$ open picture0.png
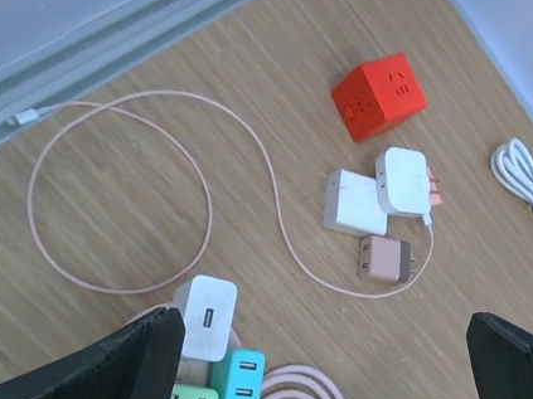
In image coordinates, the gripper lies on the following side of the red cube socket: left.
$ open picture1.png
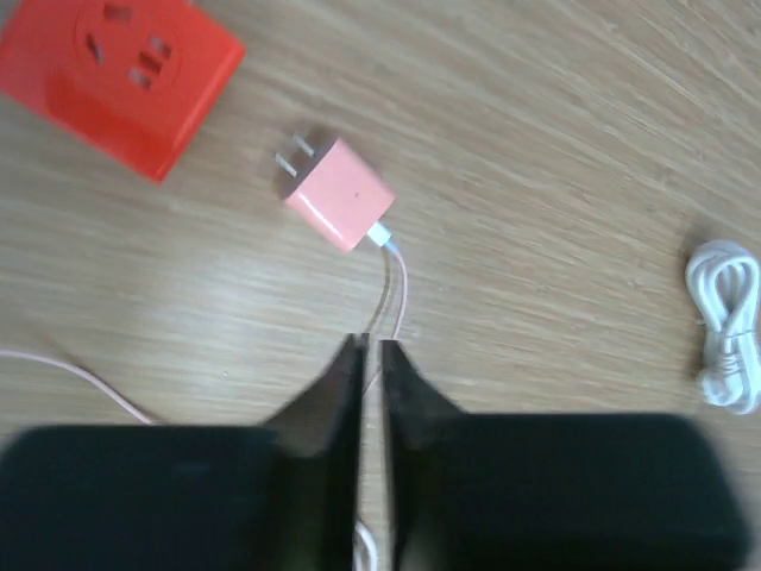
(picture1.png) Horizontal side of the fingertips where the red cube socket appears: left
